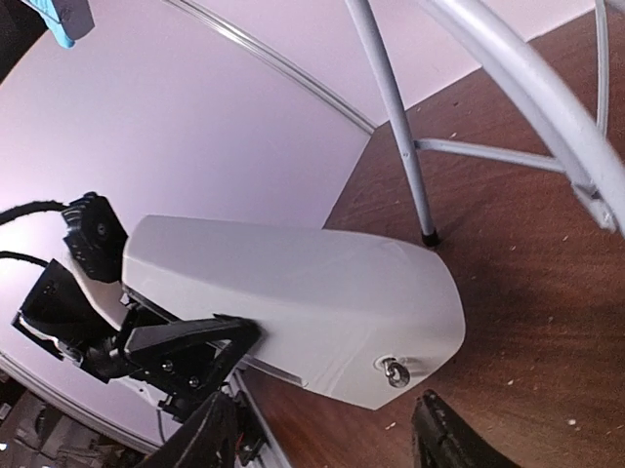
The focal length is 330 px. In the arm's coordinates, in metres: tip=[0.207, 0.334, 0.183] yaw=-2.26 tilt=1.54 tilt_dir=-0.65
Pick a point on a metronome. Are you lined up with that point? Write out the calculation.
Metronome: at (293, 292)
Where the gripper would land if lowered straight down: (546, 463)
Error right in the picture ~ -0.019 m
Error up in the picture ~ 0.078 m
Picture right, in the arm's axes = (cos(yaw), sin(yaw)) = (cos(-2.26), sin(-2.26)) = (-0.636, -0.772)
Picture up, in the arm's axes = (-sin(yaw), cos(yaw)) = (0.772, -0.636)
Move = error right * picture right + error up * picture up = -0.019 * (-0.636, -0.772) + 0.078 * (0.772, -0.636) = (0.072, -0.035) m
New position = tip + move = (0.207, 0.334) + (0.072, -0.035) = (0.279, 0.299) m
Length of the move = sqrt(0.072**2 + (-0.035)**2) = 0.080 m
Lined up (within 0.02 m)? 0.080 >= 0.02, so no
